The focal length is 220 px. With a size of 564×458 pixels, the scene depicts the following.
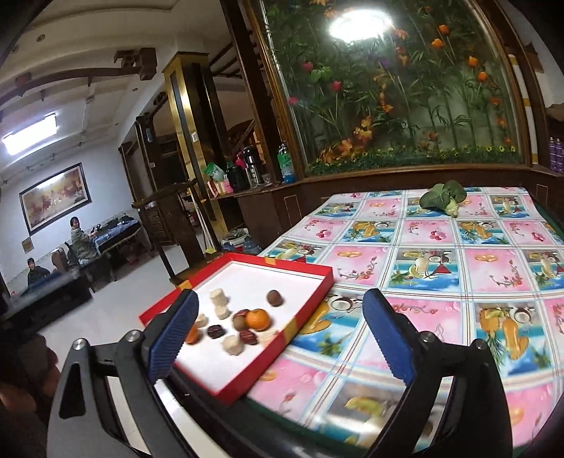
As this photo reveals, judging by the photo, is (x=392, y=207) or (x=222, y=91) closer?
(x=392, y=207)

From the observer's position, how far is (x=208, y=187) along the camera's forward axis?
88.37 inches

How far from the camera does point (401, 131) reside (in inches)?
46.08

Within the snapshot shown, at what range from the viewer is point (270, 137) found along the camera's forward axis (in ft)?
5.676

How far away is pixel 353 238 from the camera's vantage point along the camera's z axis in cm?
49.5

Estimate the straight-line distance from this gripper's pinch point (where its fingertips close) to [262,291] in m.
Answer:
0.255

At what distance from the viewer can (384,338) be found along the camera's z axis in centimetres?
8.1

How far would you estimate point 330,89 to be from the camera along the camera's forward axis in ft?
4.208

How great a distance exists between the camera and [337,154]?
1.477m

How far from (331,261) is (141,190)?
5157mm

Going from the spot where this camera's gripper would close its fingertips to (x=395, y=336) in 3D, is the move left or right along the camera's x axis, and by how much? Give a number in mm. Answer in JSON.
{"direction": "right", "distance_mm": 46}

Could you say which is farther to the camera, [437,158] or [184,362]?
[437,158]

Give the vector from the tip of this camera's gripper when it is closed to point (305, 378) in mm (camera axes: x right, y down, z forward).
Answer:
(28, 126, 71)

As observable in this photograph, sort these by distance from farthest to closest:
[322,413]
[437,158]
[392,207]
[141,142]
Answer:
[141,142]
[437,158]
[392,207]
[322,413]

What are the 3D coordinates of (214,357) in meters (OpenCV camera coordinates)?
(-0.087, 0.168, 0.247)

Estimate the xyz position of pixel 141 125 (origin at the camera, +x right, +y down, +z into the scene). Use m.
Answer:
(-2.458, -1.909, 2.941)

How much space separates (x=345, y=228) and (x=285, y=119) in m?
1.298

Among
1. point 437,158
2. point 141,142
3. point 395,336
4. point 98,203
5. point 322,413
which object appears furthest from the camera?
point 98,203

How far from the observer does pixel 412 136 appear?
1141 millimetres

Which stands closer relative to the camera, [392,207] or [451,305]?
[451,305]

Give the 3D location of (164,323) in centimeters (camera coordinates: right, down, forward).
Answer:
(-4.9, 3.9, 7.8)

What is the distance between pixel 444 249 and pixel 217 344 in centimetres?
43.0

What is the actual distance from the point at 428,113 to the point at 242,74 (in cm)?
150.2

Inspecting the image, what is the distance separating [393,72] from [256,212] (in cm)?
156.2

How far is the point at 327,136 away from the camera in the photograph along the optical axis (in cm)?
148.5

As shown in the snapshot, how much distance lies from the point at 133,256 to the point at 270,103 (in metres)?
3.568

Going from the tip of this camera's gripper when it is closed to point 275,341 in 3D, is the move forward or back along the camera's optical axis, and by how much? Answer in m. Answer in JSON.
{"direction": "forward", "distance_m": 0.103}
